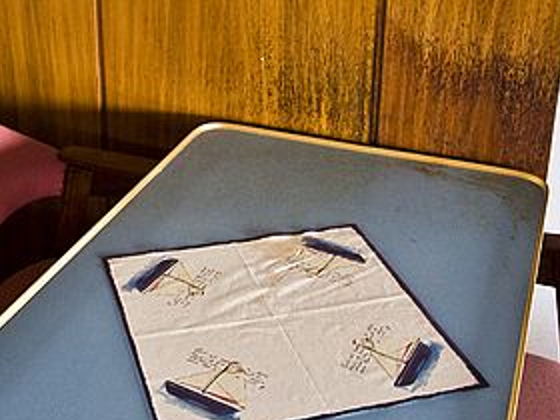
- the white cloth placemat near x=277, y=335 camera depth: 1.50 m
